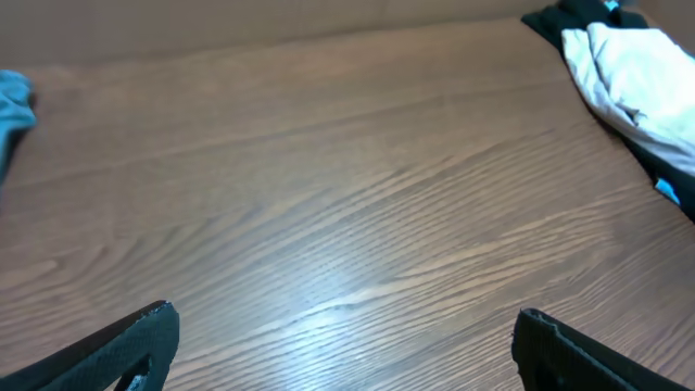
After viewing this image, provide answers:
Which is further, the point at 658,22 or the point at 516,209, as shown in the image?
the point at 658,22

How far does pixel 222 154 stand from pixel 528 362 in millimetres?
374

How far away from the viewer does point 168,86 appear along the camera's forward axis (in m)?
0.433

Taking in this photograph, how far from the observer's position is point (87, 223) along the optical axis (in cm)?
33.2

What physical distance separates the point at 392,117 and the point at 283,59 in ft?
0.573

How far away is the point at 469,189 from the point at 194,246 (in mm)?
322

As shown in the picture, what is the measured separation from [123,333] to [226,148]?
35.4 centimetres

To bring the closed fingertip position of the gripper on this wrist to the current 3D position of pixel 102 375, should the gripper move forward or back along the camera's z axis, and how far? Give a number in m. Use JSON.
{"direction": "back", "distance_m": 0.028}

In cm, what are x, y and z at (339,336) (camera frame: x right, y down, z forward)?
(-0.9, 12.9, 32.5)

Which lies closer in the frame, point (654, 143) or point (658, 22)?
point (654, 143)

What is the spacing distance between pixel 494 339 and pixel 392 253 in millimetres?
132

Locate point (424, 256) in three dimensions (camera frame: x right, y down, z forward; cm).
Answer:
(8.2, 6.5, 38.3)

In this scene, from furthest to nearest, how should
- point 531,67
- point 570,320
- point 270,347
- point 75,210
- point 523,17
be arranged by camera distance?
point 523,17 → point 531,67 → point 570,320 → point 75,210 → point 270,347

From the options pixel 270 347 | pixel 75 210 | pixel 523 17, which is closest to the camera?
pixel 270 347

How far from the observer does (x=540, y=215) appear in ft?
1.452

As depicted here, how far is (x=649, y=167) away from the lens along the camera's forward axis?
526 millimetres

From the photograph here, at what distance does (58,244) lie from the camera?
1.042 feet

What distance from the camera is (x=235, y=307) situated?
1.051 feet

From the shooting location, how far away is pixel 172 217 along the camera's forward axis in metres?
0.351

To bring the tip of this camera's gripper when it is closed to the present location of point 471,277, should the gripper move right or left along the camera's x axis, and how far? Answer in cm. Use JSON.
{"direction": "right", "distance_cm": 13.4}

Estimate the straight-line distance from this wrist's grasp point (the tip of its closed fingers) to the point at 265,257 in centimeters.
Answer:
26.8

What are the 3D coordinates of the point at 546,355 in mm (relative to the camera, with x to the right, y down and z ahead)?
(46, 37, 80)

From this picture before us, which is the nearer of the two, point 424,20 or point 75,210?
point 75,210

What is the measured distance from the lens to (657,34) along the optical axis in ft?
2.218

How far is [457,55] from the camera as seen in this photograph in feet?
1.895

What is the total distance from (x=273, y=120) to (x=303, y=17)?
0.570ft

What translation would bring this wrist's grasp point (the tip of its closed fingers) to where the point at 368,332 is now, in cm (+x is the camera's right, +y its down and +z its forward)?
(2.0, 9.5, 23.7)
